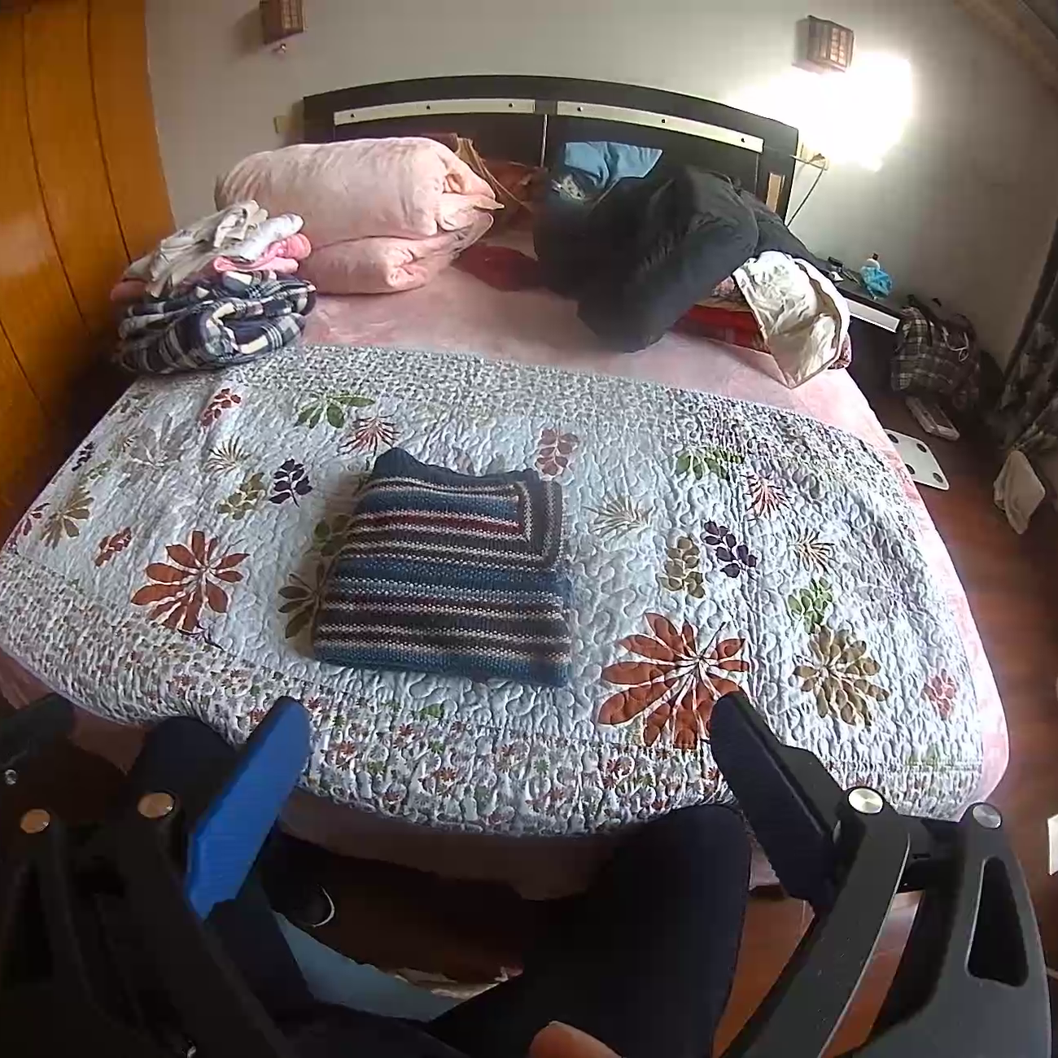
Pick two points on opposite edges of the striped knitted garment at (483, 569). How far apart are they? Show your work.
Actual size ≈ 24.5 cm
Edges: (339, 553), (567, 579)
Apparent size = sqrt((567 - 339)^2 + (579 - 553)^2) = 229 px
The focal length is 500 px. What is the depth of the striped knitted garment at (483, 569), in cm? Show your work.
Depth = focal length * actual size / apparent size = 500 * 24.5 / 229 = 53.5 cm
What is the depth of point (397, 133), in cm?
138.8
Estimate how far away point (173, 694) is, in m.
0.444
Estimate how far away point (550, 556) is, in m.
0.523
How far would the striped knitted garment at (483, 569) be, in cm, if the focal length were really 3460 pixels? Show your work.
Depth = focal length * actual size / apparent size = 3460 * 24.5 / 229 = 370.2 cm
